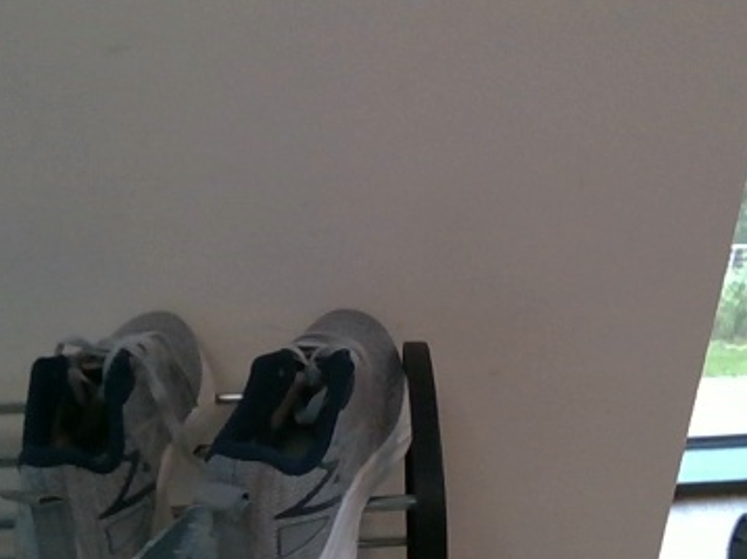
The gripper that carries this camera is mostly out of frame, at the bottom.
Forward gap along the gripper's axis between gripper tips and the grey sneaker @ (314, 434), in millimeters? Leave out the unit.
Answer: 295
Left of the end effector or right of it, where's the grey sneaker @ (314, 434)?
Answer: left
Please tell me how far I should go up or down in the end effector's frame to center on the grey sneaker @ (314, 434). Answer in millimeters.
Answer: 198 down
